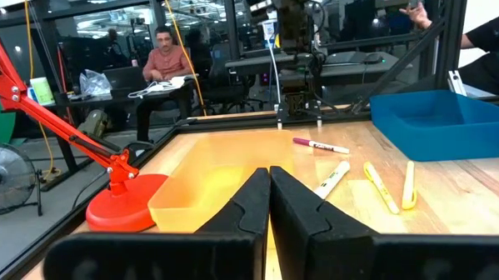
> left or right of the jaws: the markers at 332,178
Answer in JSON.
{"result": "right"}
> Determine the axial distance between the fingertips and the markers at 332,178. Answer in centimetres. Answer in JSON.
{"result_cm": 28.9}
